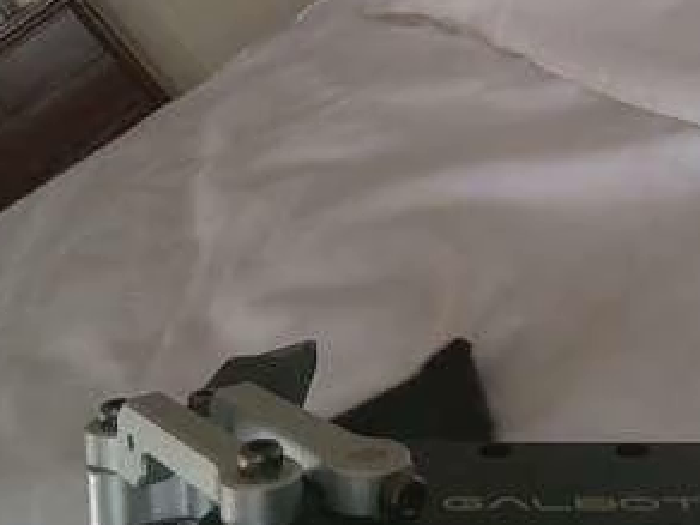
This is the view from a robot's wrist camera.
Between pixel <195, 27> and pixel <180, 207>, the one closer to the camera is pixel <180, 207>.
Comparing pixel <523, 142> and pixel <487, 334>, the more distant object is pixel <523, 142>.
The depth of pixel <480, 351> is 40.2 centimetres.
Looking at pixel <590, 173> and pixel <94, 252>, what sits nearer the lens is pixel <590, 173>.
